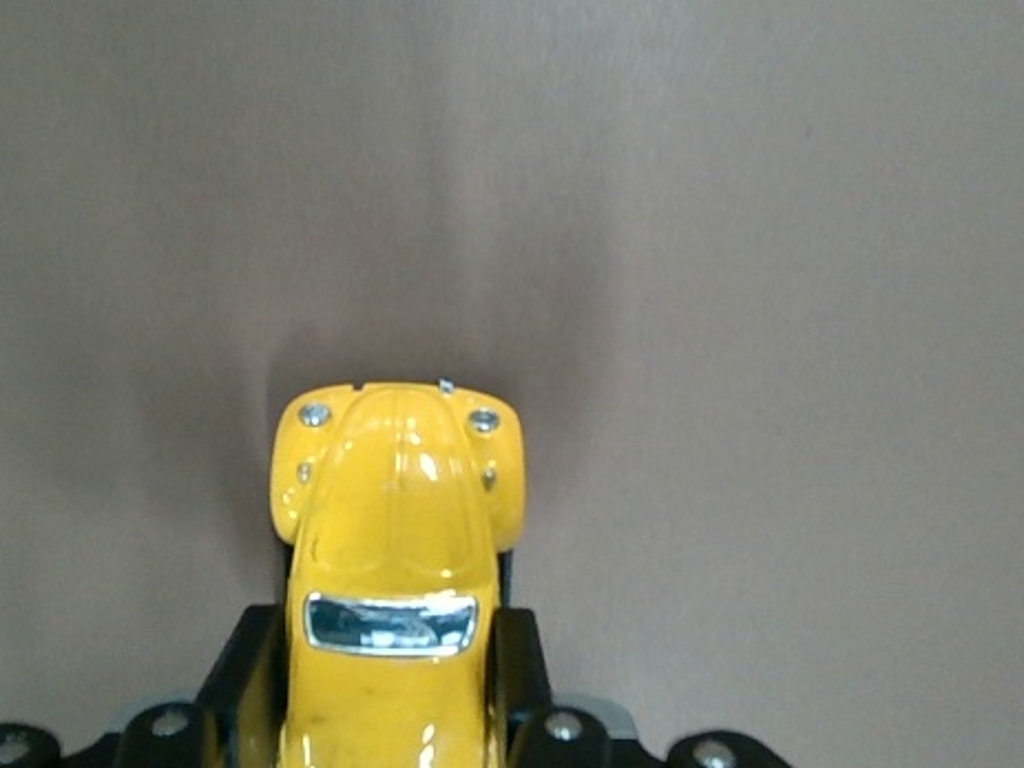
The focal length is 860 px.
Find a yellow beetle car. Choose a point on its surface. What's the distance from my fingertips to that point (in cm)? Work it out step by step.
Where the fingertips would meet: pixel (393, 656), depth: about 16.4 cm
Yellow beetle car: pixel (396, 479), depth: about 13.9 cm
Forward = object depth - fingertip depth = 13.9 - 16.4 = -2.5 cm
Right of the fingertips: about 0.2 cm
Down from the fingertips: about -3.8 cm
Distance = sqrt(forward^2 + right^2 + down^2) = sqrt((-2.5)^2 + 0.2^2 + (-3.8)^2) = 4.6 cm
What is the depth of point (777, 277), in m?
0.17
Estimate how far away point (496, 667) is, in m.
0.14
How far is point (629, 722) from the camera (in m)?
0.18
